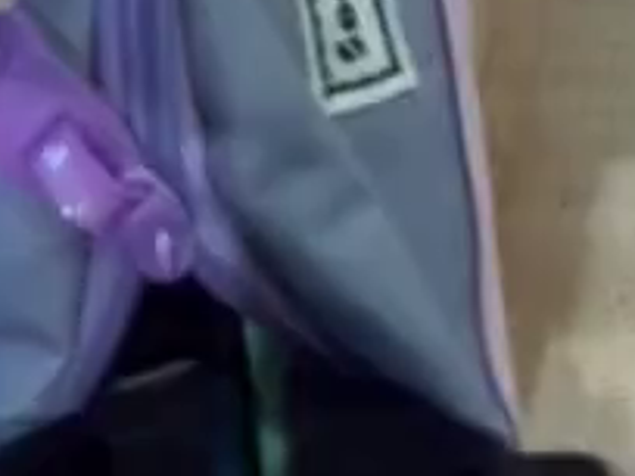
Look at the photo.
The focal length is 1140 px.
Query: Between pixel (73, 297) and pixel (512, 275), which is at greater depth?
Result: I think pixel (512, 275).
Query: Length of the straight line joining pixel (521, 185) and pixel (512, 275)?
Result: Somewhere around 0.019 m.
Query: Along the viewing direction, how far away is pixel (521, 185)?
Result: Close to 0.238 m.
